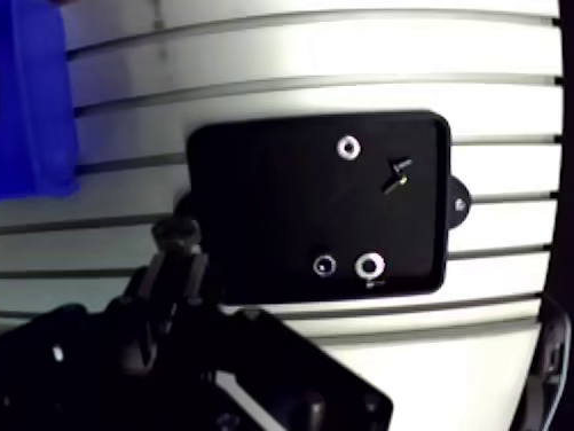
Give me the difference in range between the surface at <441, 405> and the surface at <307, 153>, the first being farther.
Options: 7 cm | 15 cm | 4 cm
7 cm
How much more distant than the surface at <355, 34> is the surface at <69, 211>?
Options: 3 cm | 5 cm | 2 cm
5 cm
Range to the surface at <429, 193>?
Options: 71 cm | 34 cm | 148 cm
34 cm
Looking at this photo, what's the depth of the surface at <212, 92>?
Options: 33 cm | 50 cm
33 cm
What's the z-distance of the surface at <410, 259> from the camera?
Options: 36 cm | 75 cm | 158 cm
36 cm
